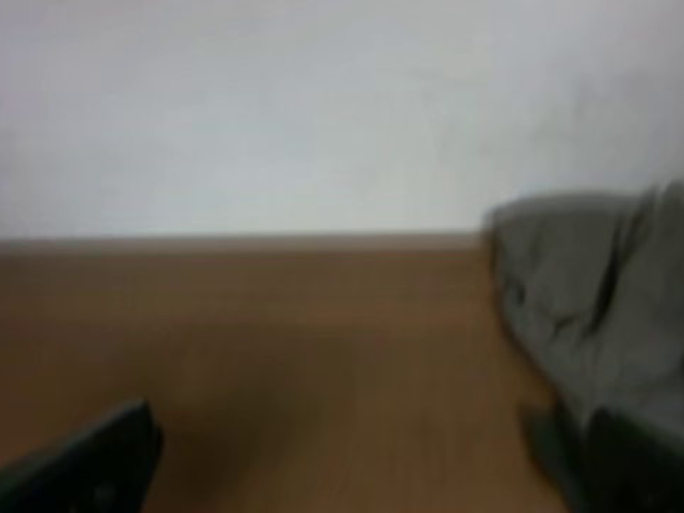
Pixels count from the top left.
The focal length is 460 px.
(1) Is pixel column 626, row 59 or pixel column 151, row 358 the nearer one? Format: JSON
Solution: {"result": "pixel column 626, row 59"}
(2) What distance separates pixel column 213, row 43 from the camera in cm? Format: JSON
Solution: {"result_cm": 48.1}
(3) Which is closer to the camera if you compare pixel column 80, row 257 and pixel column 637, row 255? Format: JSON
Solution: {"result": "pixel column 637, row 255"}
